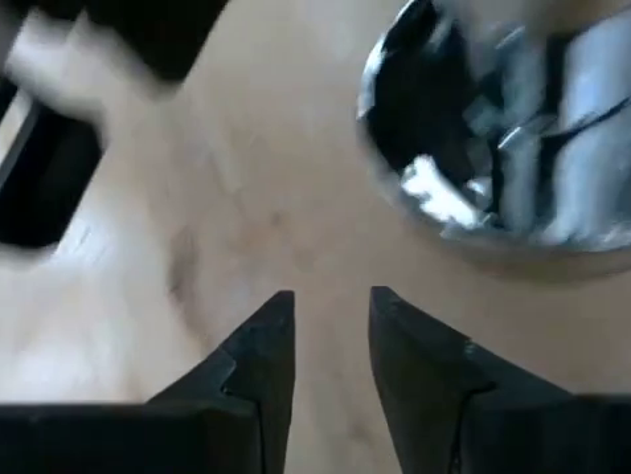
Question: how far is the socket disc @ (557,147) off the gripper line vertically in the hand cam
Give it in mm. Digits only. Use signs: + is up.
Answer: 39

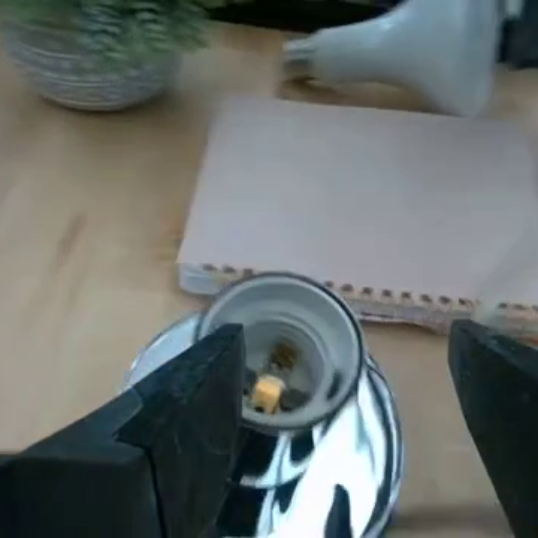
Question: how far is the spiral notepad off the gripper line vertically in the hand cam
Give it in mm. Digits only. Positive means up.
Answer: 1

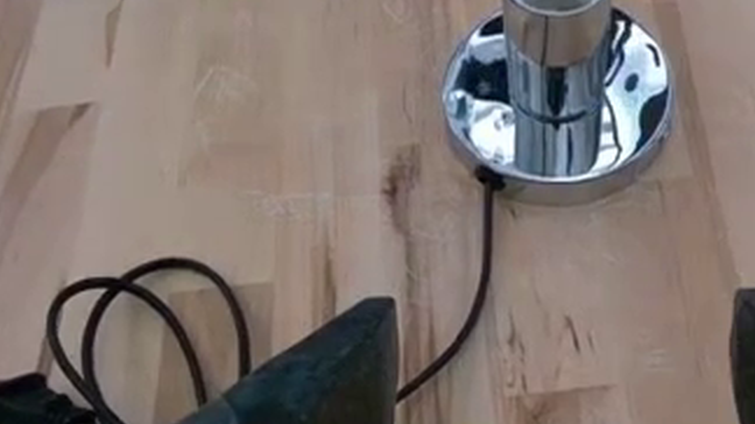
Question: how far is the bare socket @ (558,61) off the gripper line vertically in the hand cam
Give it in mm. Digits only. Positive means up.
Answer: 7

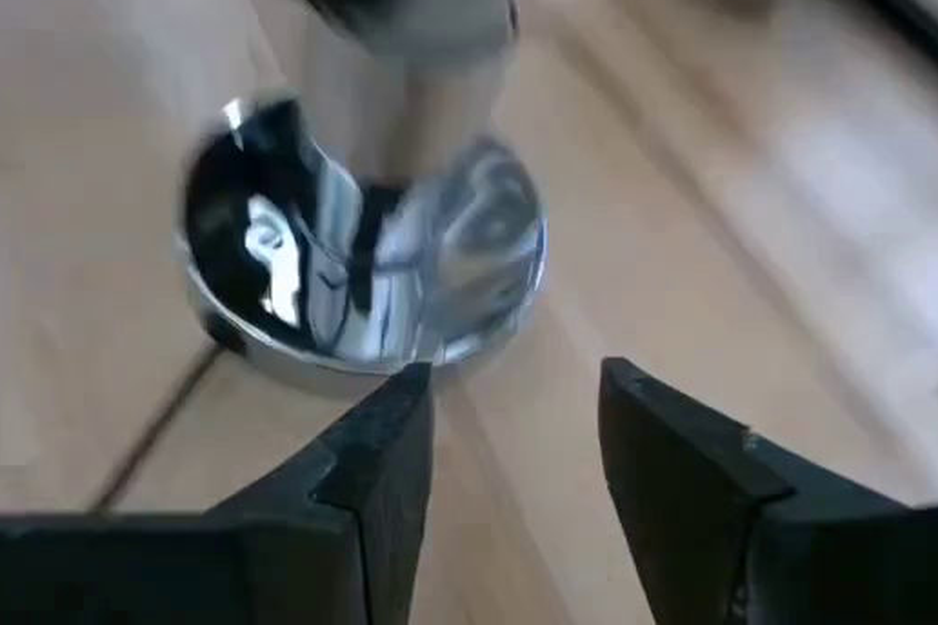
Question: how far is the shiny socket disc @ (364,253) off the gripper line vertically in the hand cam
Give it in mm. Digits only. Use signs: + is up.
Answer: 16

